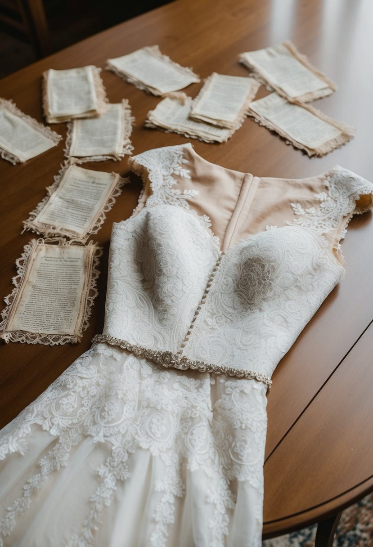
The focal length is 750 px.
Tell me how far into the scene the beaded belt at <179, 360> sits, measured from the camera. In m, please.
approximately 1.39 m
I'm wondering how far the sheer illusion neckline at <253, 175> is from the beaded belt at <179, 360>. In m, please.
approximately 0.55 m
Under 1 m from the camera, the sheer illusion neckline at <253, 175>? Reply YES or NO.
NO
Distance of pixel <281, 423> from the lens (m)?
approximately 1.35 m
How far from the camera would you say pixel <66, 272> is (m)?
approximately 1.56 m
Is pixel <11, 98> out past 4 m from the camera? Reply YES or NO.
NO
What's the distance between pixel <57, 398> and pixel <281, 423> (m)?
approximately 0.40 m
